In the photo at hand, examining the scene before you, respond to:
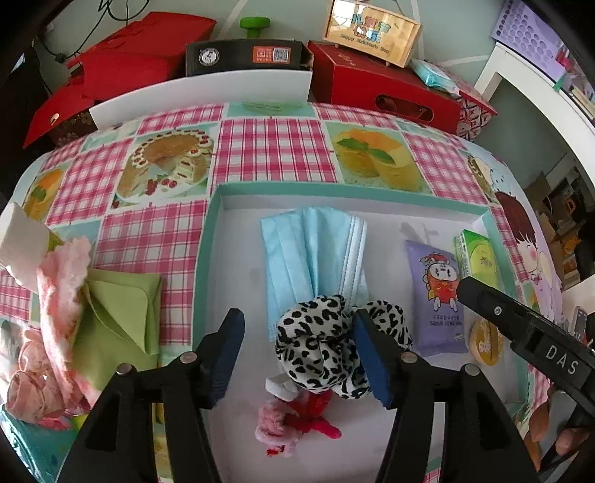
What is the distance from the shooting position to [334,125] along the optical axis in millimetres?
249

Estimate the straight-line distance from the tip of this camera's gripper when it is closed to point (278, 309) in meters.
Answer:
0.014

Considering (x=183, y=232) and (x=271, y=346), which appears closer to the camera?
(x=271, y=346)

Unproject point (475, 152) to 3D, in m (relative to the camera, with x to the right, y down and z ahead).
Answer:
(0.341, -0.198, 0.302)

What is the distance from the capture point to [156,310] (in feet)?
0.444

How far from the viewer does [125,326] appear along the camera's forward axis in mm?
114

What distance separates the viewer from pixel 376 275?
0.565ft

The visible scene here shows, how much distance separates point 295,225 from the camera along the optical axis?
0.157 m

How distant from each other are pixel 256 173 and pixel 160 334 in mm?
162

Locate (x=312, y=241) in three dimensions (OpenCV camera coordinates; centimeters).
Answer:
(1.1, -1.0, 15.4)

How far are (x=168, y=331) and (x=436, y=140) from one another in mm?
424

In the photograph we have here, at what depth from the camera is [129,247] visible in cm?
16.2

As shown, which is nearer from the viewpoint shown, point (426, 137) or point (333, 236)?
point (333, 236)

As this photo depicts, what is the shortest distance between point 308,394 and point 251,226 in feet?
0.418

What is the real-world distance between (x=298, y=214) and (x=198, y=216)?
87mm

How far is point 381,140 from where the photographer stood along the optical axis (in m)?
0.252

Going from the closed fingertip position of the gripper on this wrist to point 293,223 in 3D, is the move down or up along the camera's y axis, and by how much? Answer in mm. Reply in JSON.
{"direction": "up", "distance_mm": 57}

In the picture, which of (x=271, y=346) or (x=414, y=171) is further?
(x=414, y=171)

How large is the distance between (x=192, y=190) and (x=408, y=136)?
289 mm

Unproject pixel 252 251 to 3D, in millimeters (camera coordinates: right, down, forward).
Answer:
(-33, -3, 168)

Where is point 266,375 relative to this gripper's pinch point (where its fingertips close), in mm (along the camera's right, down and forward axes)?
(-20, 43, 3)

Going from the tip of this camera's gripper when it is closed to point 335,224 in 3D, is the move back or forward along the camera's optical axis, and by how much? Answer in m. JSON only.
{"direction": "forward", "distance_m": 0.030}

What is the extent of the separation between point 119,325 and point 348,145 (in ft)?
0.908

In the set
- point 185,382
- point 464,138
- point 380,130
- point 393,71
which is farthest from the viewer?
point 464,138

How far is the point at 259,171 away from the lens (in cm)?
20.5

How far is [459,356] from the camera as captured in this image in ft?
0.488

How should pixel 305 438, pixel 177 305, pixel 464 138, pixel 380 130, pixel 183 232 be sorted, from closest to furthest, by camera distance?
pixel 305 438 → pixel 177 305 → pixel 183 232 → pixel 380 130 → pixel 464 138
